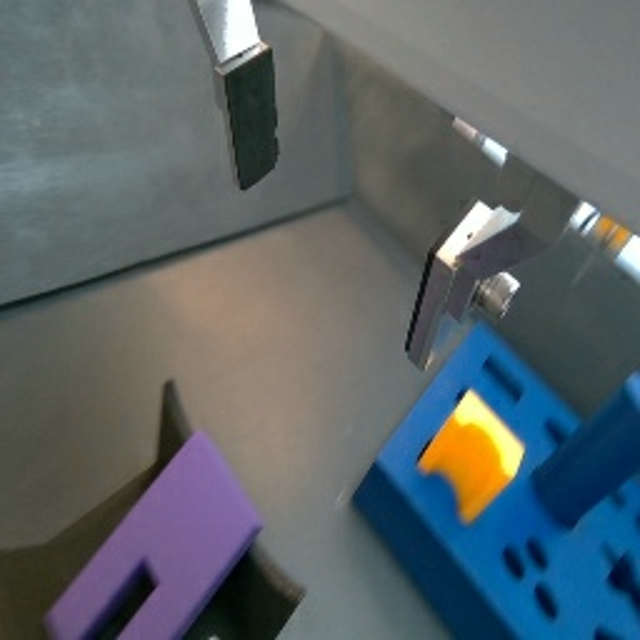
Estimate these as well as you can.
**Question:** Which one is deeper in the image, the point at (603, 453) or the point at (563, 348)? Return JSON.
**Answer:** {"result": "point at (563, 348)"}

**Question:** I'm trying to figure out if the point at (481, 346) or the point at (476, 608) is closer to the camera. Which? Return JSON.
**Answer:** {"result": "point at (476, 608)"}

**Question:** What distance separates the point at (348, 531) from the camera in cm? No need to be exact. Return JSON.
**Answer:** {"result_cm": 30}

